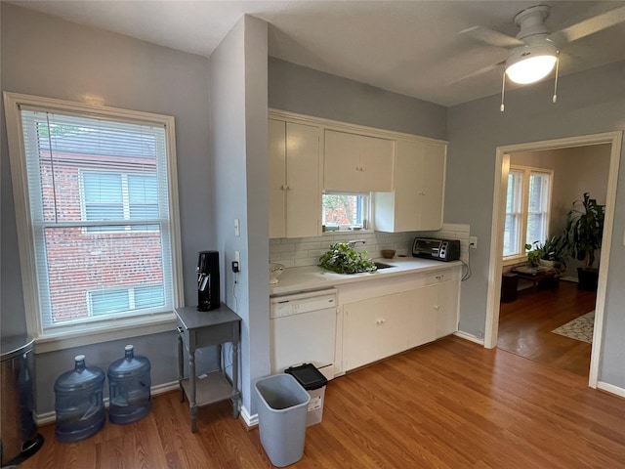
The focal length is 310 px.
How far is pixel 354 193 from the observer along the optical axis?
131 inches

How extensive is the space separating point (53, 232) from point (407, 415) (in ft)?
8.86

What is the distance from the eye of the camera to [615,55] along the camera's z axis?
7.67 feet

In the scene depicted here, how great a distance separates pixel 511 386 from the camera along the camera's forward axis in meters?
2.62

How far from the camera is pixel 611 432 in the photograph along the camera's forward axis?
6.88ft

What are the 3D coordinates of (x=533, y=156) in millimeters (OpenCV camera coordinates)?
(3776, -1325, 5359)

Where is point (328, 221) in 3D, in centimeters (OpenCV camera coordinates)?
(17, -14, 323)

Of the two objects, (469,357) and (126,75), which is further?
(469,357)

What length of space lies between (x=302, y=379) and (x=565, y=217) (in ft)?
20.8

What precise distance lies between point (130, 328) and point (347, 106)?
2549 mm

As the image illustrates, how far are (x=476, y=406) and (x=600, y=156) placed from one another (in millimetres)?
5667

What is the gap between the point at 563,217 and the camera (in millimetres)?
5969

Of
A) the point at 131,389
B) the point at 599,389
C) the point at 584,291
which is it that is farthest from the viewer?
the point at 584,291

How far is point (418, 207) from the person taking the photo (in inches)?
137

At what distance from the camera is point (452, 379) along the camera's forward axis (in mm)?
2715

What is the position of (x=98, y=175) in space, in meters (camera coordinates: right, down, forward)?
(-1.45, -0.40, 2.13)

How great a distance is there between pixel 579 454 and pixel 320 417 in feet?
5.21

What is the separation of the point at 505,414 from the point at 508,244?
152 inches

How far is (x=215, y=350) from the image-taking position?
2582 mm

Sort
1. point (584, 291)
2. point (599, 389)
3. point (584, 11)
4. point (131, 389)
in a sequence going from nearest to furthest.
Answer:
point (584, 11)
point (131, 389)
point (599, 389)
point (584, 291)

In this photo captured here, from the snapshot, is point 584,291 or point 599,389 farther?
point 584,291

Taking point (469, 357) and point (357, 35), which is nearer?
point (357, 35)

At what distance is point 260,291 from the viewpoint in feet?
6.75
